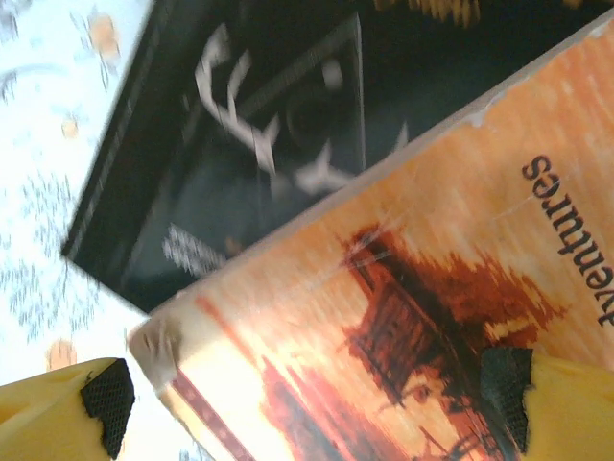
Question: Pick the farther one: the black book at 239,144 or the orange book at 404,289.
Answer: The black book

Question: Pick the farther one: the surface at 86,23 or the surface at 542,230.
Answer: The surface at 86,23

Question: Pick the farther one: the surface at 83,40 or the surface at 203,437.
Answer: The surface at 83,40

Question: Pick the farther one: the surface at 366,111 or the surface at 507,364.
Answer: The surface at 366,111

Question: Camera-to-surface at 401,376 range? Round it.
Answer: 10 cm

Question: Please determine how far apart the black book at 239,144 and the orange book at 404,289 are. Round it.
Answer: 7 cm

